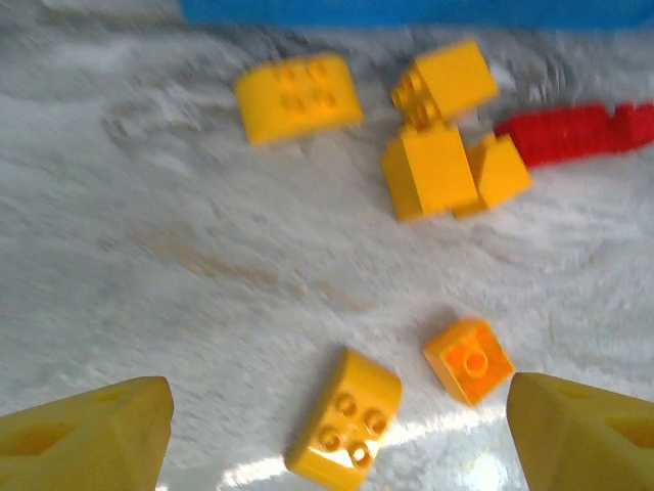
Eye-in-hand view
The yellow brick at (291, 97): which way does the orange-yellow brick at (466, 357) have to move to get there, right or left? Answer in JSON. Answer: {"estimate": "left"}
I need to know whether the orange-yellow brick at (466, 357) is too wide for fingers that open to 2.2 cm. Is it? Answer in JSON. Answer: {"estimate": true}
The orange-yellow brick at (466, 357) stays where it is. Does the yellow brick at (291, 97) need to move up or down in the image to get there? Answer in JSON. Answer: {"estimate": "down"}
